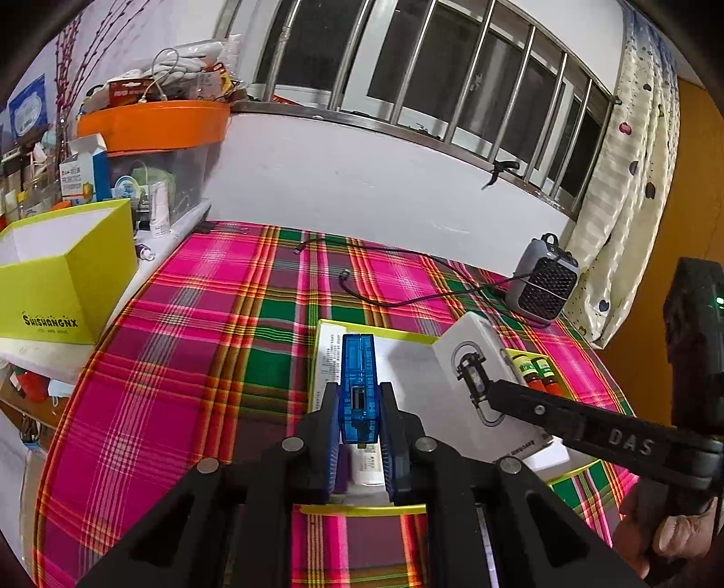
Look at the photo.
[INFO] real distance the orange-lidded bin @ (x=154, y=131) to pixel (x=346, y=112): 406 millimeters.
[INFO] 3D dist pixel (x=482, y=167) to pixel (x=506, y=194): 113 millimeters.
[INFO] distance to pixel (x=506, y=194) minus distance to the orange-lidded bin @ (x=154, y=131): 380 millimeters.
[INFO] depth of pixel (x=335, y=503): 122 millimeters.
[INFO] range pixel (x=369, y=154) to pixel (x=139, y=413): 609 millimeters.
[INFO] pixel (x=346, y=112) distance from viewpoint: 492 millimeters.
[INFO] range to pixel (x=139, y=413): 150 millimeters.
